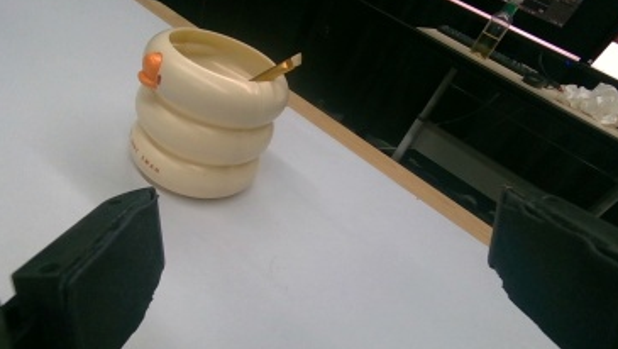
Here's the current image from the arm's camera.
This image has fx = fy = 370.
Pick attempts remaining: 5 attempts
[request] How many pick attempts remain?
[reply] There are 5 pick attempts remaining.
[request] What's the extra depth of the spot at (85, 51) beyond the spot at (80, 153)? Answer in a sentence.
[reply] Along the optical axis, the spot at (85, 51) lies beyond the spot at (80, 153) by 12.0 centimetres.
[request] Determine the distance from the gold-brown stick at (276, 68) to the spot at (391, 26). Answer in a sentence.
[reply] Measured in 3D, the distance from the gold-brown stick at (276, 68) to the spot at (391, 26) is 95.4 centimetres.
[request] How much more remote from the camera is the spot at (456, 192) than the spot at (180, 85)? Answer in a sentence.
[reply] The spot at (456, 192) is farther from the camera than the spot at (180, 85) by 182.1 centimetres.
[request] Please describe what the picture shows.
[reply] A cream-coloured, ringed container with an orange beak-like detail and a gold-coloured stick inside stands on a white table between dark gripper fingers, with another desk in the background.
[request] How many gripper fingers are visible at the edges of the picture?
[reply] Two gripper fingers.
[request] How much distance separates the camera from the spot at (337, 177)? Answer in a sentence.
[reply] The camera is separated from the spot at (337, 177) by 39.1 centimetres.
